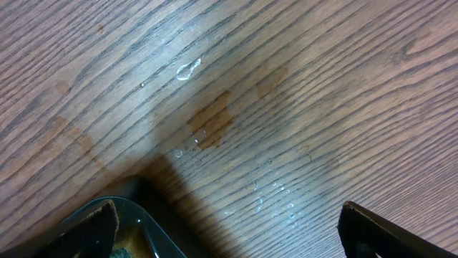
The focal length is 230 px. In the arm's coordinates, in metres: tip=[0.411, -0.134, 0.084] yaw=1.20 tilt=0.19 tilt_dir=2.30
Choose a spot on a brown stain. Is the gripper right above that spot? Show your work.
Brown stain: at (212, 118)
Where the gripper would land: (217, 144)
Offset right in the image ≈ -0.005 m
Offset up in the image ≈ 0.021 m
Image right, in the arm's axes = (cos(yaw), sin(yaw)) = (cos(1.20), sin(1.20)) = (0.362, 0.932)
Image up, in the arm's axes = (-sin(yaw), cos(yaw)) = (-0.932, 0.362)
Move = offset right × image right + offset up × image up = -0.005 × (0.362, 0.932) + 0.021 × (-0.932, 0.362) = (-0.021, 0.003) m
Goal = tip + move = (0.411, -0.134) + (-0.021, 0.003) = (0.390, -0.131) m
Distance to move = √((-0.021)² + 0.003²) = 0.021 m
Lined up (within 0.02 m)? 0.021 ≥ 0.02, so no
